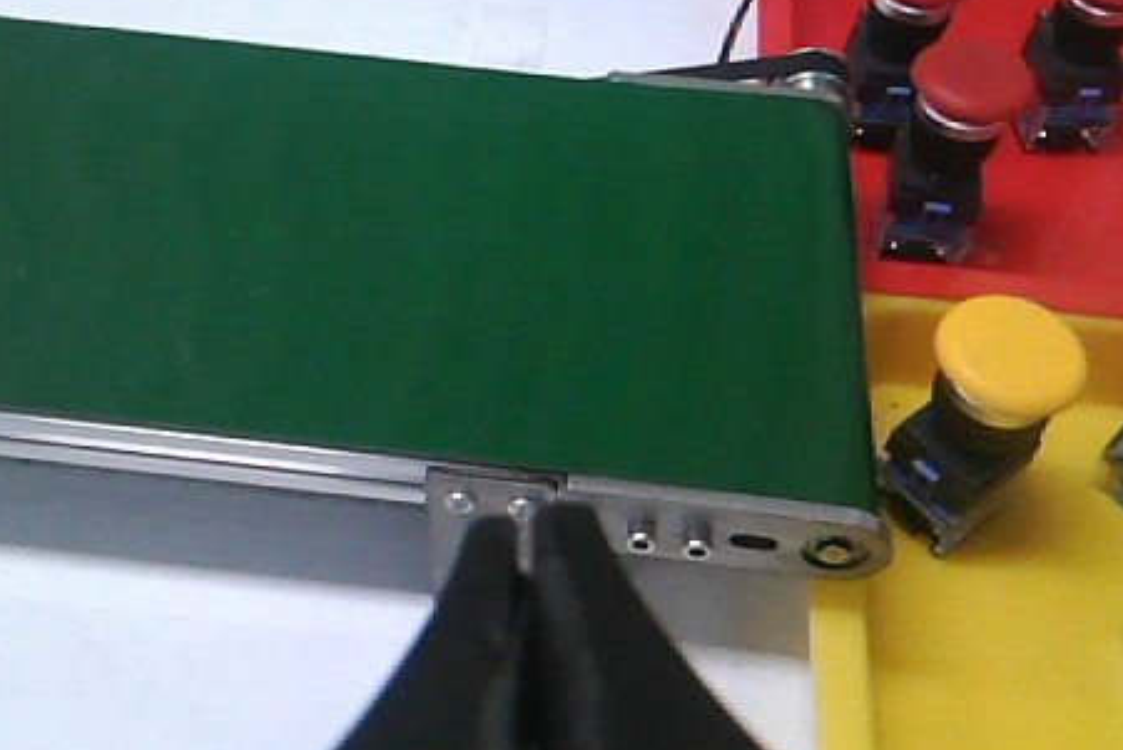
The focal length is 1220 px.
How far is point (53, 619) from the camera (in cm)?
34.5
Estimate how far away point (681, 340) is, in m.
0.33
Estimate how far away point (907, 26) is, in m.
0.43
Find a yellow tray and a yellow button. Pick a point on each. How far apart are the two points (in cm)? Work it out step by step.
Yellow tray: at (989, 726), depth ≈ 32.9 cm
Yellow button: at (1007, 352), depth ≈ 31.5 cm
Offset in the image plane ≈ 10.0 cm
Depth offset = 32.9 − 31.5 = 1.4 cm
Total distance = √(offset in the image plane² + depth offset²) = √(10.0² + 1.4²) = 10.1 cm
